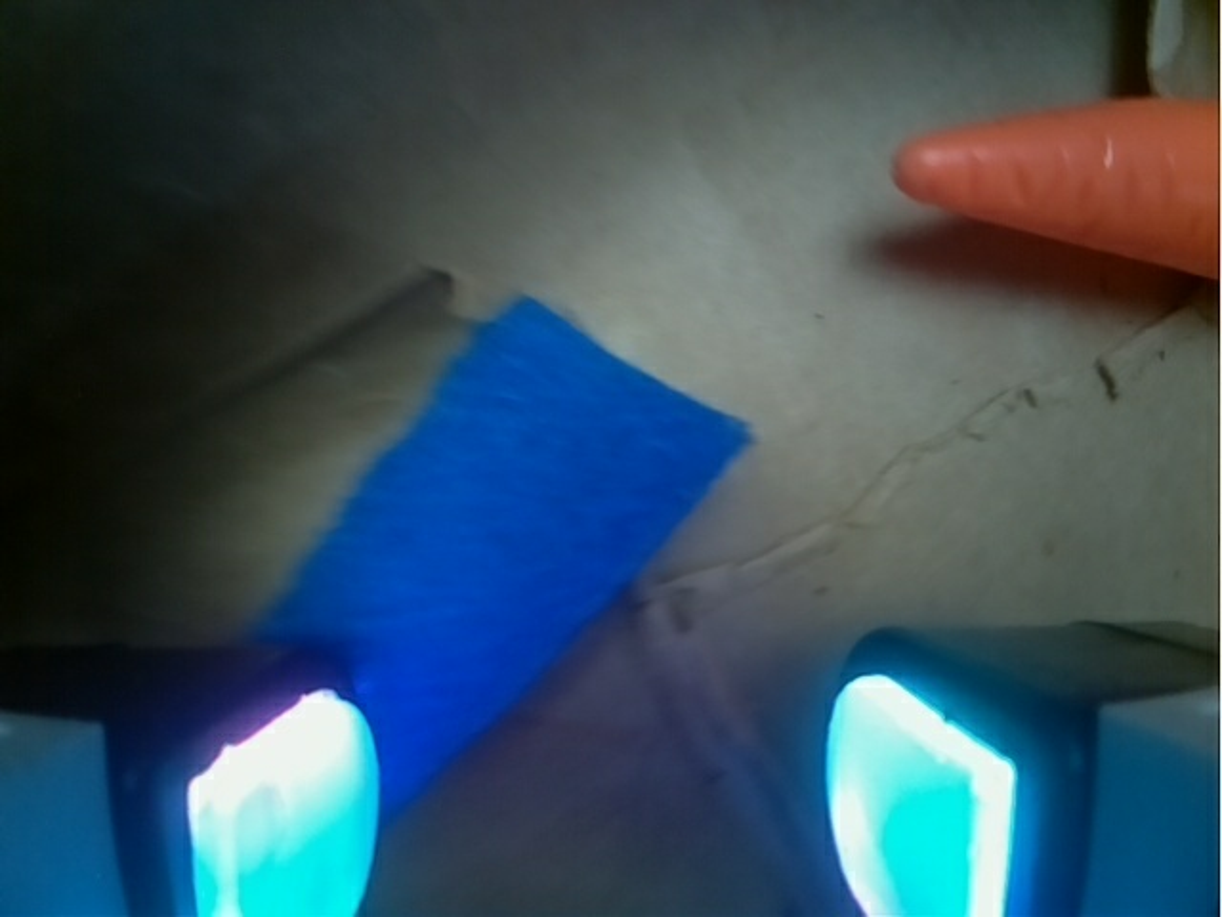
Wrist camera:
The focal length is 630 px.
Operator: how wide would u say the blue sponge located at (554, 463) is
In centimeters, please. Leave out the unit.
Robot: 2.8
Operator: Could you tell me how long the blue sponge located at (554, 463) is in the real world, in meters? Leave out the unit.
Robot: 0.047
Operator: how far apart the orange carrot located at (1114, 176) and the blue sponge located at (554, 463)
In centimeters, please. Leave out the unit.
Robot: 6.9
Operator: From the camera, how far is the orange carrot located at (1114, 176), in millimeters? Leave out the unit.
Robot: 63
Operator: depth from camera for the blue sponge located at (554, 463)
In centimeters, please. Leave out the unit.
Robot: 6.8
